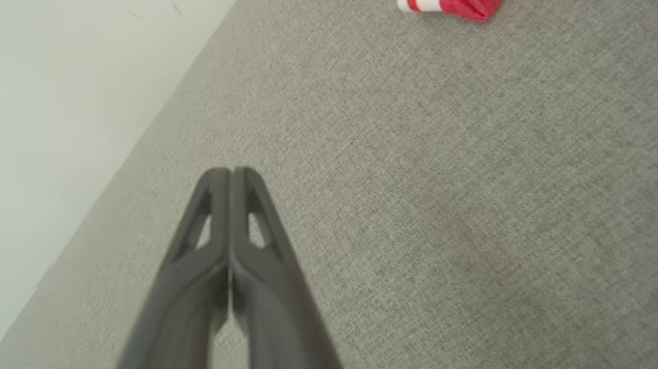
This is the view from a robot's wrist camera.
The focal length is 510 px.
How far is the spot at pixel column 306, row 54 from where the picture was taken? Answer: Roughly 286mm from the viewpoint.
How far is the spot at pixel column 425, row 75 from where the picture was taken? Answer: Roughly 212mm from the viewpoint.
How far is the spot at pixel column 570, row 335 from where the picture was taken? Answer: Roughly 150mm from the viewpoint.
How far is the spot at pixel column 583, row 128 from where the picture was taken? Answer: Roughly 162mm from the viewpoint.
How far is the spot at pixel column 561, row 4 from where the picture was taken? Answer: Roughly 179mm from the viewpoint.
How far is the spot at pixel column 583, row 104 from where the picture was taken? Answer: Roughly 164mm from the viewpoint.
